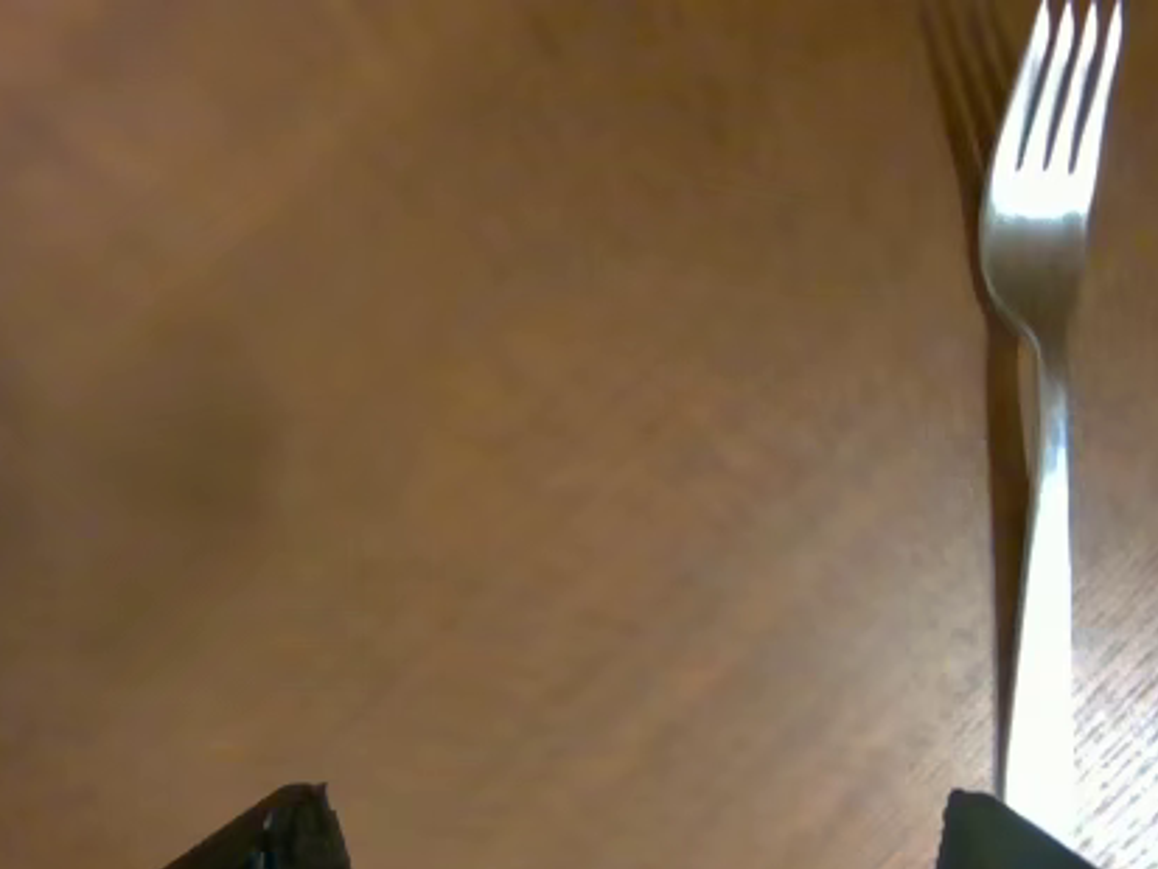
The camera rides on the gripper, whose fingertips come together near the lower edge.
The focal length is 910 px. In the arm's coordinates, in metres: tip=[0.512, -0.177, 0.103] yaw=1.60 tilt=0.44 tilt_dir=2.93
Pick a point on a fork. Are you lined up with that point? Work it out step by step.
Fork: at (1050, 138)
Going straight down, the gripper lands at: (573, 656)
Offset right in the picture ≈ 0.111 m
Offset up in the picture ≈ 0.121 m
Picture right, in the arm's axes = (cos(yaw), sin(yaw)) = (cos(1.60), sin(1.60)) = (-0.029, 1.000)
Picture up, in the arm's axes = (-sin(yaw), cos(yaw)) = (-1.000, -0.029)
Move = offset right · picture right + offset up · picture up = 0.111 · (-0.029, 1.000) + 0.121 · (-1.000, -0.029) = (-0.124, 0.107) m
Target = tip + move = (0.512, -0.177) + (-0.124, 0.107) = (0.388, -0.070) m
Distance to move = √((-0.124)² + 0.107²) = 0.164 m
Lined up (within 0.02 m)? 0.164 ≥ 0.02, so no
